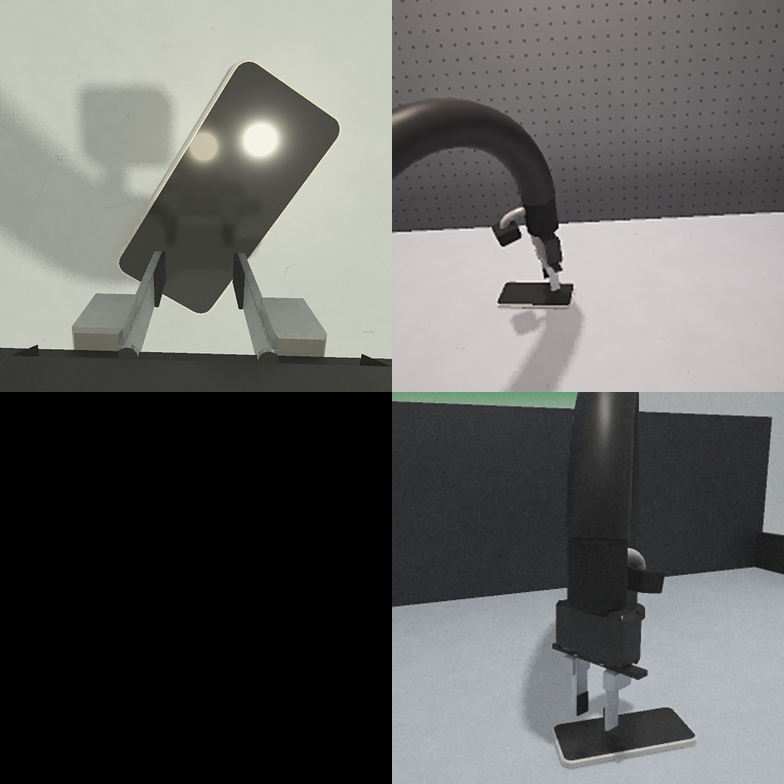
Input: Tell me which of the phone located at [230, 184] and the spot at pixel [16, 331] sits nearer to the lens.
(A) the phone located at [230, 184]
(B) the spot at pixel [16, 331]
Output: A
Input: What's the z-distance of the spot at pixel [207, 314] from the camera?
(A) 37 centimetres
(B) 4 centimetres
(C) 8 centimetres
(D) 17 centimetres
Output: D
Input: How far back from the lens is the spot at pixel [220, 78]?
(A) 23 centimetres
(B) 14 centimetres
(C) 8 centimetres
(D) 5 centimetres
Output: B
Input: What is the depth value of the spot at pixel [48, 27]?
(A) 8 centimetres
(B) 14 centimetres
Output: B
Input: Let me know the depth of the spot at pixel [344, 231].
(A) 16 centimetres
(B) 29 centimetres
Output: A
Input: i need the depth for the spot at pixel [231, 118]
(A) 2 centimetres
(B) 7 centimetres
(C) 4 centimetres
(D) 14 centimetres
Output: D
